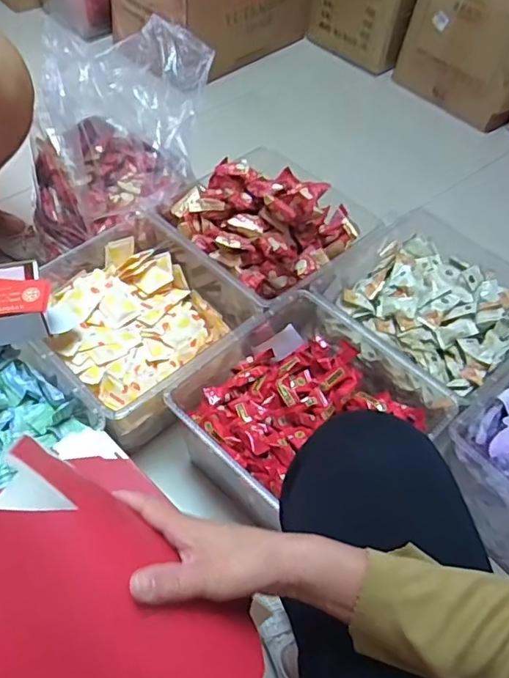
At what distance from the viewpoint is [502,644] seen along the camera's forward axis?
319 mm

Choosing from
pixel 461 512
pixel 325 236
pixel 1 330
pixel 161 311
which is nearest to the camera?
pixel 461 512

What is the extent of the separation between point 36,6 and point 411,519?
1.891 m

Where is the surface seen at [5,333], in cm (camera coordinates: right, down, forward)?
(-39.5, -0.5, 80.5)

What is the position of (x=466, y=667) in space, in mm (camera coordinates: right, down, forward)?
(134, 210, 324)

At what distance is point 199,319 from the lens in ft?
2.988

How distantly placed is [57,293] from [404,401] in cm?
59.0

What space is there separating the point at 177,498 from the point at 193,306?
333 mm

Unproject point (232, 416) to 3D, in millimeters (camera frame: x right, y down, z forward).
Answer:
(-35, 120, 773)

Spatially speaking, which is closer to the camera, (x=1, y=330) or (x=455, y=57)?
(x=1, y=330)

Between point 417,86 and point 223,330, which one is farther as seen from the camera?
point 417,86

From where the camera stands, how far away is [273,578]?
0.330m

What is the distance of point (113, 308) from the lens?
871 mm

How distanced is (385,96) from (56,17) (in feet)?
3.319

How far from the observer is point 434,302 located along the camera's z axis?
95.0 centimetres

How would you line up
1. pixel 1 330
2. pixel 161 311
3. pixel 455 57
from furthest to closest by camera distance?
pixel 455 57
pixel 161 311
pixel 1 330

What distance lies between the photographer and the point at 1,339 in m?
0.801

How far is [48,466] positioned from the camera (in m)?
0.320

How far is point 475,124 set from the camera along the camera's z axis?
165.2 centimetres

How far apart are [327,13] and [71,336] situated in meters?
1.372

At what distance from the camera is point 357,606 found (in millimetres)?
340

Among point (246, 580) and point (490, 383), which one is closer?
point (246, 580)

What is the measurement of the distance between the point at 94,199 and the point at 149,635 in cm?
87.1
